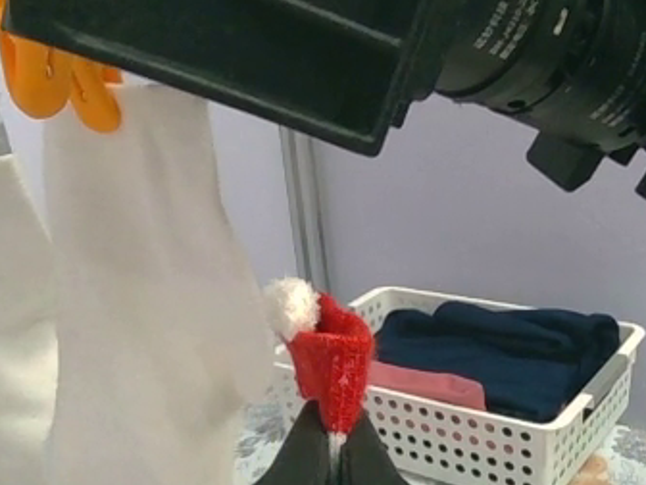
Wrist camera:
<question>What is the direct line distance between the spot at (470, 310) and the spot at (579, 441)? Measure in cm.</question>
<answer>20.1</answer>
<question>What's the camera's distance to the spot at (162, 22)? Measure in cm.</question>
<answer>17.1</answer>
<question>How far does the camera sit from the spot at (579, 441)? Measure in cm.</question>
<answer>65.9</answer>
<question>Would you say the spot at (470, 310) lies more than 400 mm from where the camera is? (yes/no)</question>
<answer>Yes.</answer>
